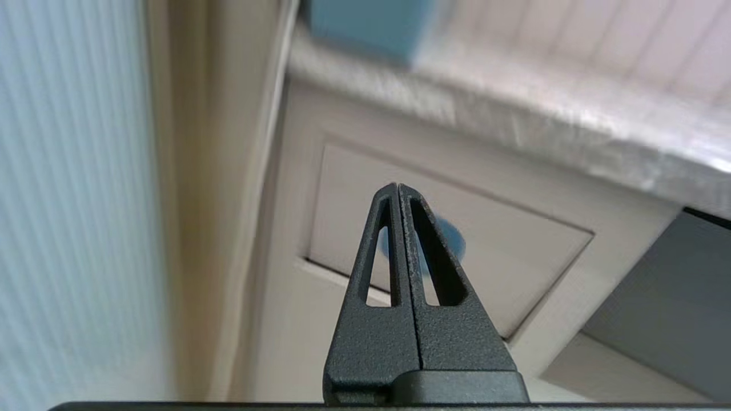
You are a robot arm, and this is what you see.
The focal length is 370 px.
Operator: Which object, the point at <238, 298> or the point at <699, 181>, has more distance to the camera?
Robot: point at <238, 298>
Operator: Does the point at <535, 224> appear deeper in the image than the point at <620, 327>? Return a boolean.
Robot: false
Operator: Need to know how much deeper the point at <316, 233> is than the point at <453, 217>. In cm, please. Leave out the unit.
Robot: 7.1
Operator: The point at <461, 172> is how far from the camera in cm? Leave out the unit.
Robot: 37.7
